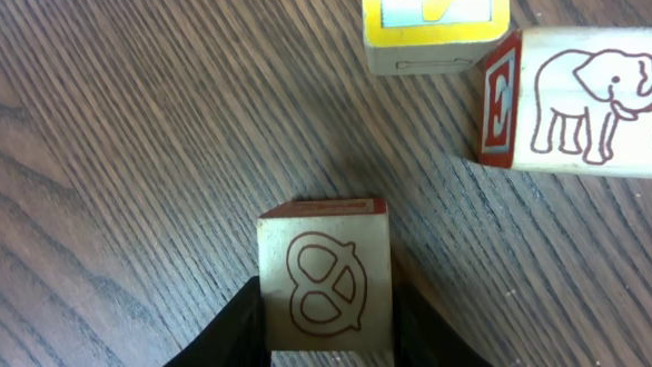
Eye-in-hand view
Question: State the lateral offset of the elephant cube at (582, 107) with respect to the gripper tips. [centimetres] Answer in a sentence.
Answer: Measured left/right from the fingertips, the elephant cube at (582, 107) sits 4.8 cm right.

